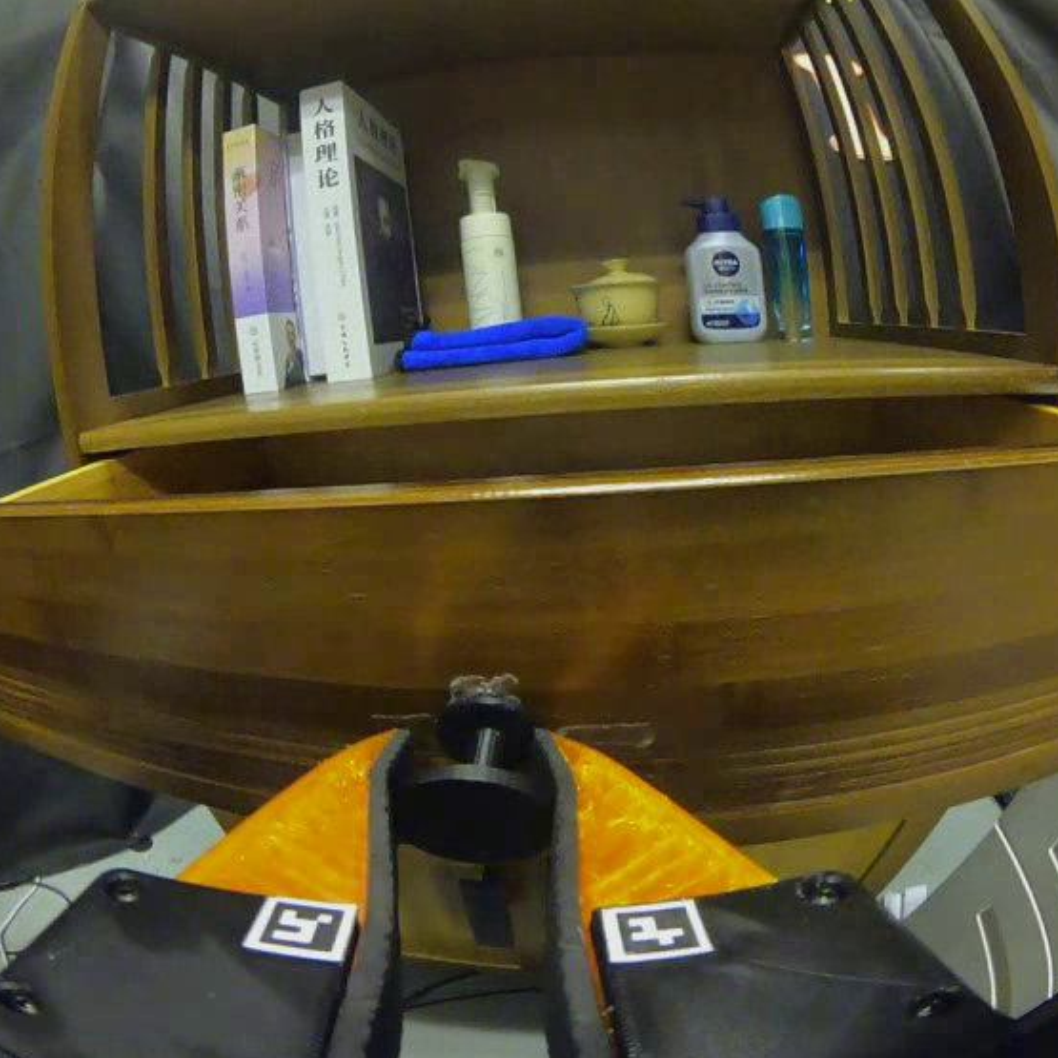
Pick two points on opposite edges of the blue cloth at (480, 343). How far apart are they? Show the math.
Actual span ≈ 13.5 cm
Edge pixels: (401, 352), (583, 333)
Span in pixels = √((583 − 401)² + (352 − 333)²) = 183 px
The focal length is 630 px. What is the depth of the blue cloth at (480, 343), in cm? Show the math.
Distance = focal length × actual span / span in pixels = 630 × 13.5 / 183 = 46.5 cm
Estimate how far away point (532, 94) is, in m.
0.509
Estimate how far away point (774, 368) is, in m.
0.263
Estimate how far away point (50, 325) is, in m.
0.294
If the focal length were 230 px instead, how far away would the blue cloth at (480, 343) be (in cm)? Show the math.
Distance = focal length × actual span / span in pixels = 230 × 13.5 / 183 = 17.0 cm
